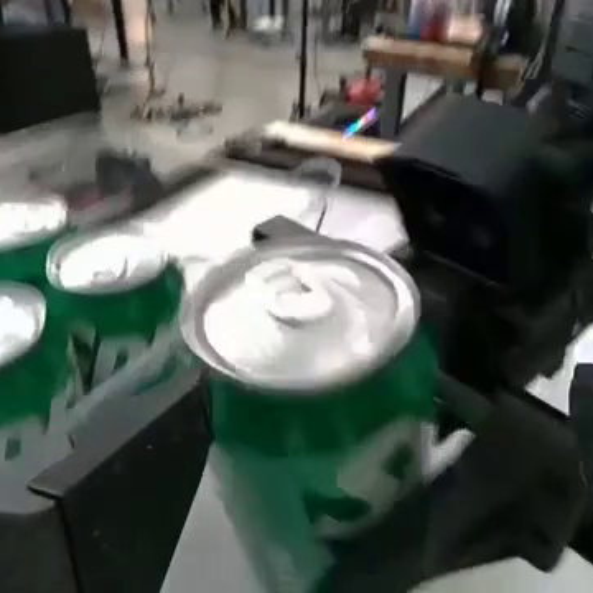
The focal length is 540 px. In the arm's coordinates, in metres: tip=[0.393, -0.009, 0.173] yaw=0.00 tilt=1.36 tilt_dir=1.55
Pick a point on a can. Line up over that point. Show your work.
Can: pixel (308, 396)
Where the gripper would land: (373, 531)
Gap right in the picture ≈ -0.017 m
Gap up in the picture ≈ 0.006 m
Picture right, in the arm's axes = (cos(yaw), sin(yaw)) = (cos(0.00), sin(0.00)) = (1.000, 0.000)
Picture up, in the arm's axes = (-sin(yaw), cos(yaw)) = (0.000, 1.000)
Move = gap right * picture right + gap up * picture up = -0.017 * (1.000, 0.000) + 0.006 * (0.000, 1.000) = (-0.017, 0.006) m
New position = tip + move = (0.393, -0.009) + (-0.017, 0.006) = (0.376, -0.003) m
Length of the move = sqrt((-0.017)^2 + 0.006^2) = 0.018 m
Already lined up (within 0.02 m)? 0.018 < 0.02, so yes
